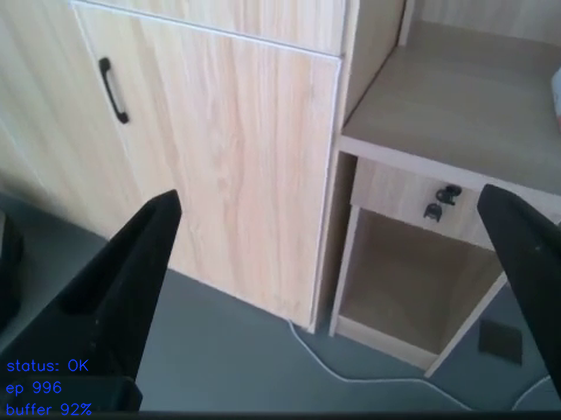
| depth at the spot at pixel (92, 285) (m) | 0.090 |
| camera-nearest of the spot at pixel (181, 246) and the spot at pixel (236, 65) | spot at pixel (236, 65) |
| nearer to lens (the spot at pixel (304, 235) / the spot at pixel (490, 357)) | spot at pixel (304, 235) |
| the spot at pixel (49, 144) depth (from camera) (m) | 0.918 |
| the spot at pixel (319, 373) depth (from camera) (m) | 0.969 |
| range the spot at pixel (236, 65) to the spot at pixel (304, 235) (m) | 0.328 |
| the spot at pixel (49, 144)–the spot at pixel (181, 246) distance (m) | 0.389 |
